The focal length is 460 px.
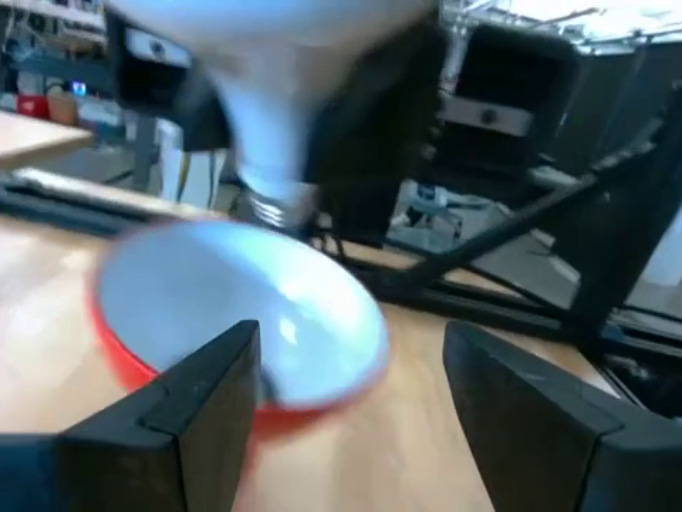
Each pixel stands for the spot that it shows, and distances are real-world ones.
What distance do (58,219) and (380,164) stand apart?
470 mm

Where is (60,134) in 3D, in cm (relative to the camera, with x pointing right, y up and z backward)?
(-54.5, 23.6, -85.7)

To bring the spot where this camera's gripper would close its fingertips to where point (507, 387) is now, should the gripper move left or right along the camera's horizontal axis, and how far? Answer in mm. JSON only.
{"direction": "right", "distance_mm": 25}

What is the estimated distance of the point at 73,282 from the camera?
404 mm

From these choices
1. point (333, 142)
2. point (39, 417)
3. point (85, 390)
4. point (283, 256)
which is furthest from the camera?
point (85, 390)

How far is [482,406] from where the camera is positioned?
8.8 centimetres

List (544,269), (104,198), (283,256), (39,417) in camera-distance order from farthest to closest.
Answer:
(544,269), (104,198), (39,417), (283,256)

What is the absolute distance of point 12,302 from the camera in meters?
0.353

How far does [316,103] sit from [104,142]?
302.8 cm

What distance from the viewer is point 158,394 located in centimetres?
6.5

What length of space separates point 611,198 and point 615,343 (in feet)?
0.568

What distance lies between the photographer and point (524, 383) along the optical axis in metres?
0.075

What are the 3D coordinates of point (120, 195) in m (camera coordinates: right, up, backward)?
(-0.321, 0.088, -0.647)

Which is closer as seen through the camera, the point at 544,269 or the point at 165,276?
the point at 165,276

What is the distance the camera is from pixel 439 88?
0.555ft

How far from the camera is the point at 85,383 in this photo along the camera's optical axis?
0.296 metres

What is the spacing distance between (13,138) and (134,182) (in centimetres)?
202.5

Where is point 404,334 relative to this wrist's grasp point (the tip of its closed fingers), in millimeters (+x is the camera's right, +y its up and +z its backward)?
(62, -62, -373)

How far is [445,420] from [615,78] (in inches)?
157.55

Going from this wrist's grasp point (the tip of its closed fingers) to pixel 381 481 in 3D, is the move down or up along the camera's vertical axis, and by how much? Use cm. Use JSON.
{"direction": "down", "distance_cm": 12.2}

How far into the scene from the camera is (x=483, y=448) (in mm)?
88

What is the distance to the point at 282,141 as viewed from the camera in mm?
134

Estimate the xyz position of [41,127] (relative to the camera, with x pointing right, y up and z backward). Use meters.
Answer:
(-0.600, 0.258, -0.882)

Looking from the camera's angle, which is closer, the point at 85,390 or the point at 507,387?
the point at 507,387

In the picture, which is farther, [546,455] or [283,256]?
[283,256]

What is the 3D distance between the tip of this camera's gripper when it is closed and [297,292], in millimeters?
120

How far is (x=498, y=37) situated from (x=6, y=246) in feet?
1.550
